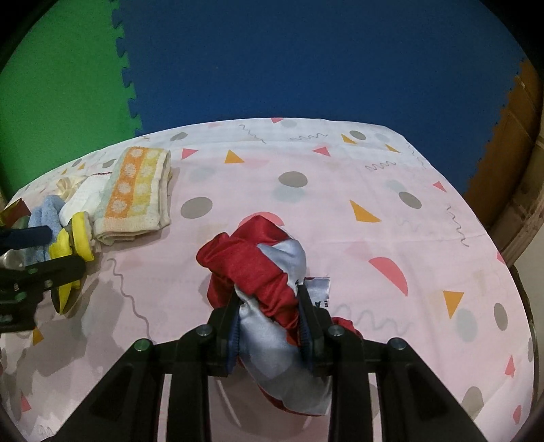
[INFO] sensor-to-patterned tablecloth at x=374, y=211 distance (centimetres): 18
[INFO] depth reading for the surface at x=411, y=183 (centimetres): 23
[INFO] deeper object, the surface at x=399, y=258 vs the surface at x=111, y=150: surface at x=111, y=150
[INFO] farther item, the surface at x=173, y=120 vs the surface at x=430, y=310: surface at x=173, y=120
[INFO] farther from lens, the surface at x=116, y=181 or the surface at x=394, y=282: surface at x=116, y=181
